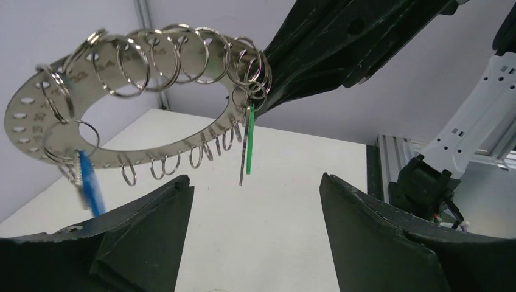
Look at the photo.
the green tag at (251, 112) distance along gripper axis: 4.3 cm
